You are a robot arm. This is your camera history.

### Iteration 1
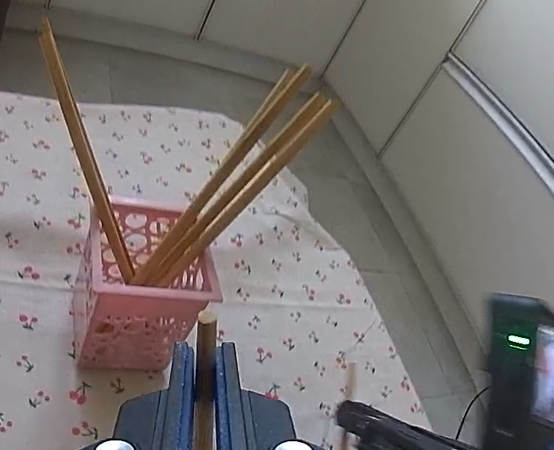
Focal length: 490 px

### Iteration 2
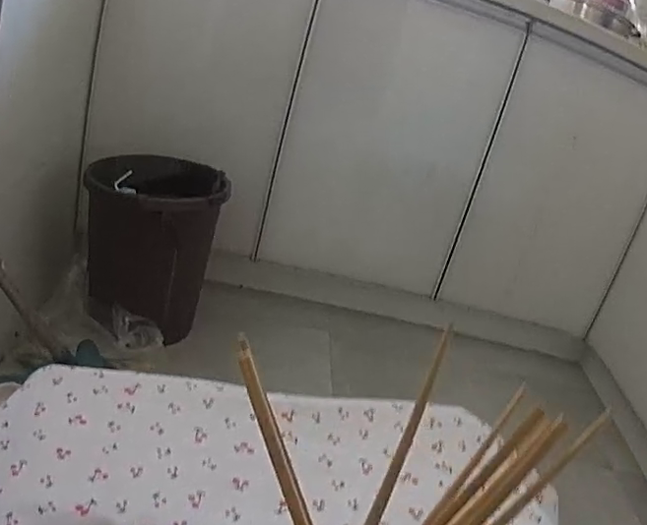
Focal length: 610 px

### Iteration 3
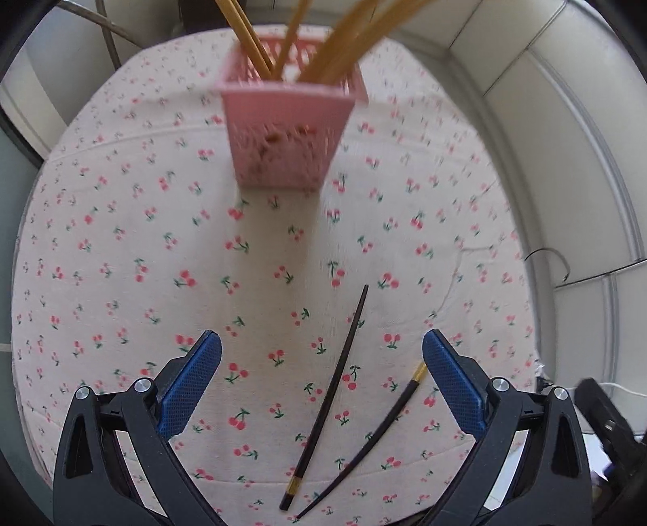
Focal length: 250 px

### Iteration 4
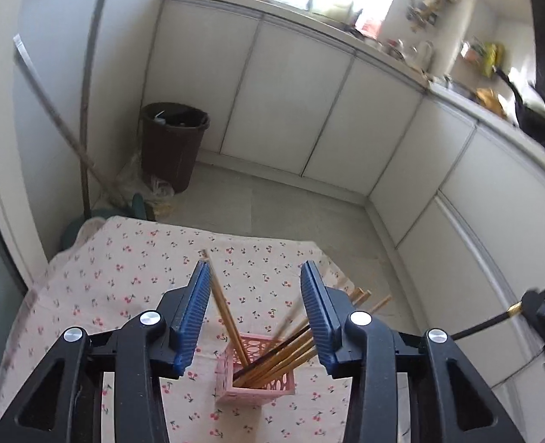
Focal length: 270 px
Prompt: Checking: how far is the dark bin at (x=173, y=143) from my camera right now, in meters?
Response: ~0.811m

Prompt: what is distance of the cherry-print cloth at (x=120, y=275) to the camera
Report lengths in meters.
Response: ~0.381m

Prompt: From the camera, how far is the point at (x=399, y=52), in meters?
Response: ~1.025m

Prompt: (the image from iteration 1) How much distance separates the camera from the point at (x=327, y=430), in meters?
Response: ~0.372m

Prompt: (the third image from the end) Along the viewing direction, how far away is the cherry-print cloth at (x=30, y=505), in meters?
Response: ~0.393m

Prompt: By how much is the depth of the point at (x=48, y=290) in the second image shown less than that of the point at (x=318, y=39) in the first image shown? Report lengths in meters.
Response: 0.255m

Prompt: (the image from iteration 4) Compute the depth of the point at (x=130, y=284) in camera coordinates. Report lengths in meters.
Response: ~0.376m

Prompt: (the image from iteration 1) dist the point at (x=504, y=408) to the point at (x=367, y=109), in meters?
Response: ~1.136m

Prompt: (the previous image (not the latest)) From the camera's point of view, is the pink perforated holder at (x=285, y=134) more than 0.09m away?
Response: yes

